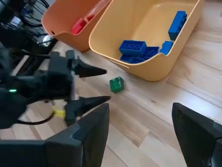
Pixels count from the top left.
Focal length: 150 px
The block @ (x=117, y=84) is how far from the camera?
39.0 cm
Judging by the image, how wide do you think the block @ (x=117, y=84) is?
3.9 cm
